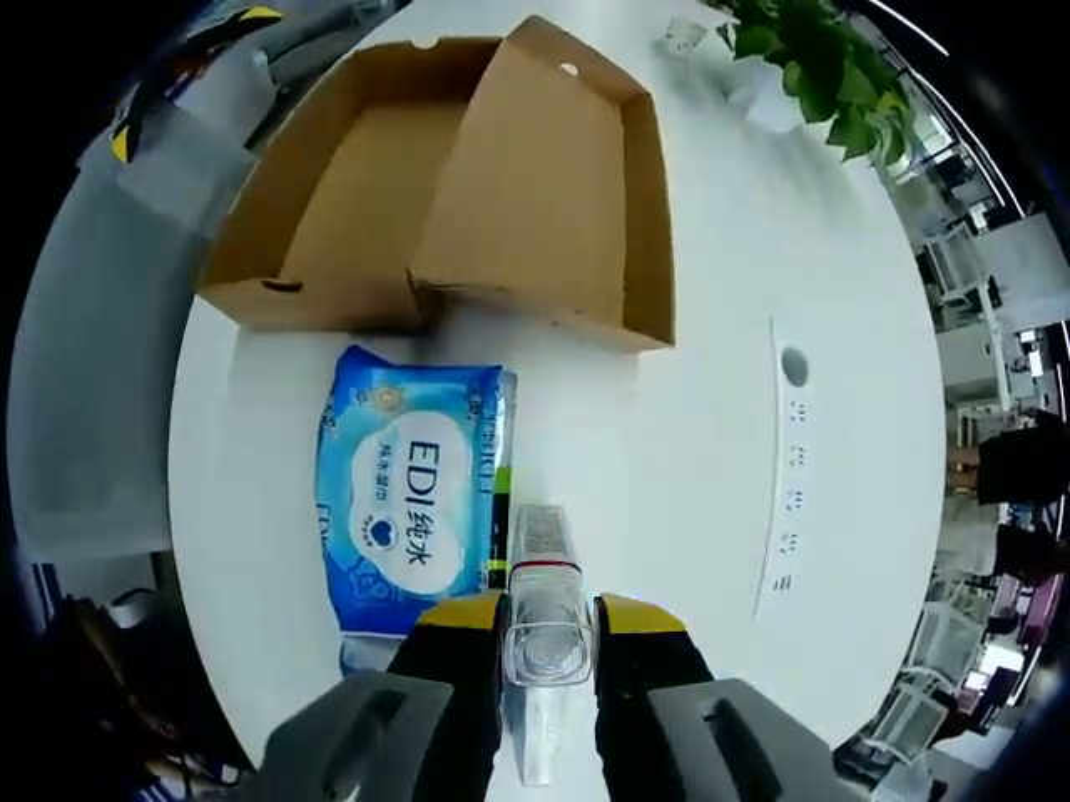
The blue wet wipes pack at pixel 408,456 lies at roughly 19.0cm from the camera.
